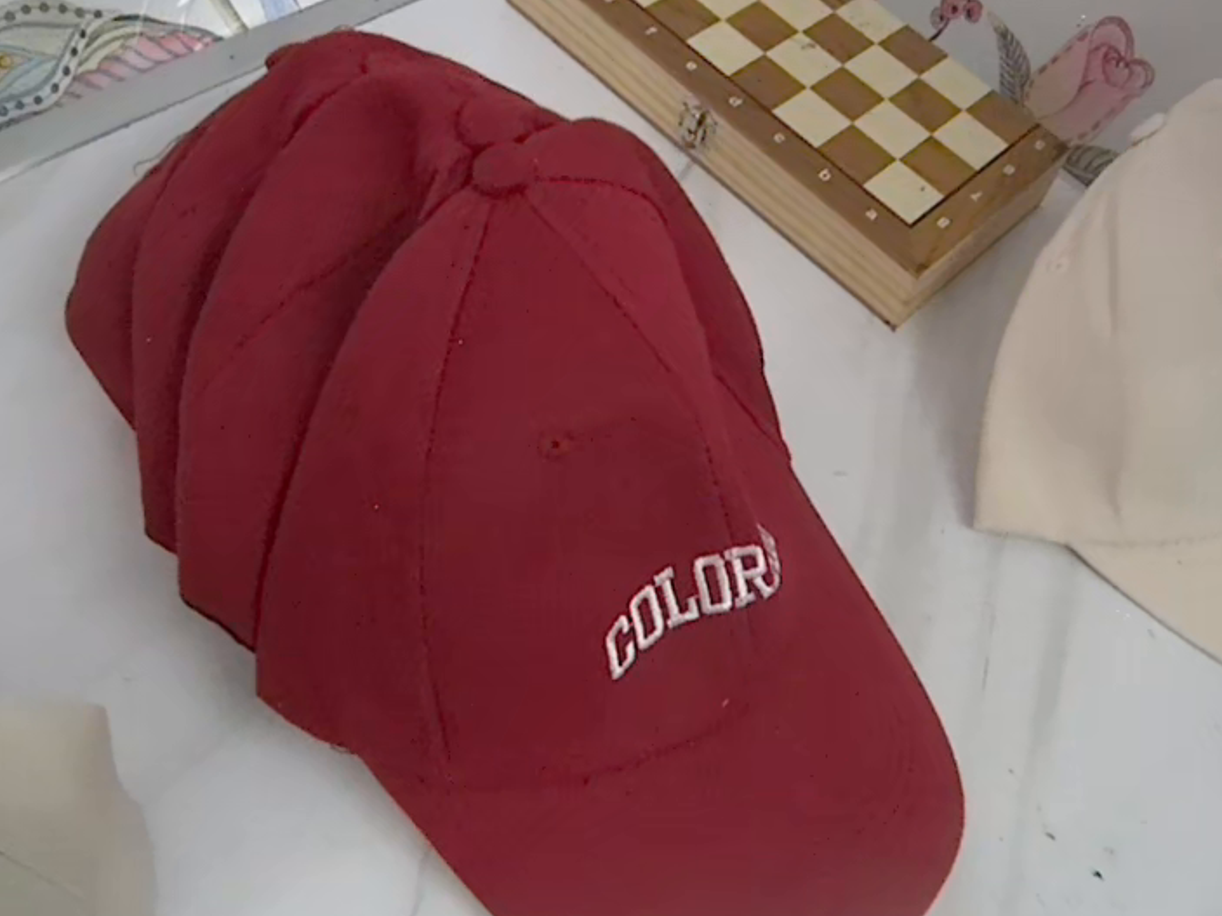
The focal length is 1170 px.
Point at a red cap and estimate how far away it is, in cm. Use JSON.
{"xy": [564, 614], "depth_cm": 30.0}
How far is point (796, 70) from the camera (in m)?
0.51
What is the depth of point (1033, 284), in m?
0.44
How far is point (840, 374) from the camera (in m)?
0.47
